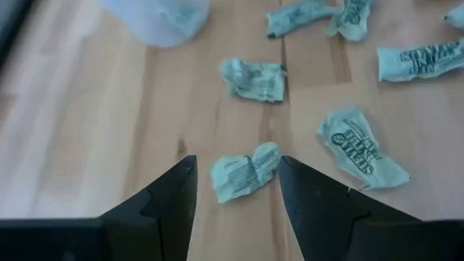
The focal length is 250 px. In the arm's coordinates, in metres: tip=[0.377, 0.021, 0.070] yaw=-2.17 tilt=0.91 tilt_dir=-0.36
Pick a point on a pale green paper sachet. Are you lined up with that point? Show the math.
Pale green paper sachet: pixel (422, 62)
Spot straight below the gripper: (261, 201)
Offset right in the picture ~ 0.110 m
Offset up in the picture ~ 0.073 m
Picture right, in the arm's axes = (cos(yaw), sin(yaw)) = (cos(-2.17), sin(-2.17)) = (-0.564, -0.826)
Picture up, in the arm's axes = (-sin(yaw), cos(yaw)) = (0.826, -0.564)
Move = offset right * picture right + offset up * picture up = 0.110 * (-0.564, -0.826) + 0.073 * (0.826, -0.564) = (-0.002, -0.132) m
Target = tip + move = (0.377, 0.021) + (-0.002, -0.132) = (0.375, -0.111) m
Length of the move = sqrt((-0.002)**2 + (-0.132)**2) = 0.132 m
Lined up (within 0.02 m)? 0.132 >= 0.02, so no
